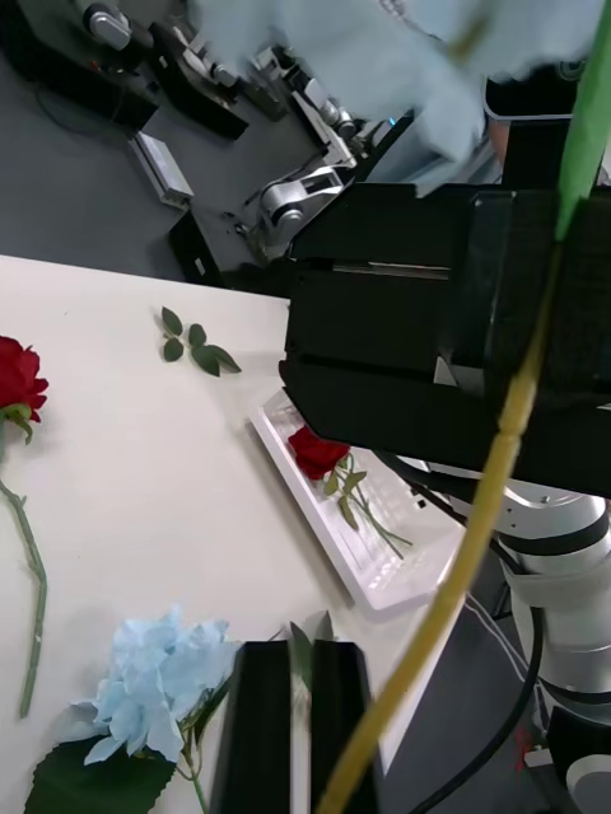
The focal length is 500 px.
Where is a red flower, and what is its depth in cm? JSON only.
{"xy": [312, 455], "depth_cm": 74.9}
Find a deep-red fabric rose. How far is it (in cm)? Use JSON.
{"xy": [18, 372], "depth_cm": 42.1}
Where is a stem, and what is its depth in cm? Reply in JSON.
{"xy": [37, 566], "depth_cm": 41.0}
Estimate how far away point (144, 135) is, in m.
2.514
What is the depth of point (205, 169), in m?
3.070
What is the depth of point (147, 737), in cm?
33.1
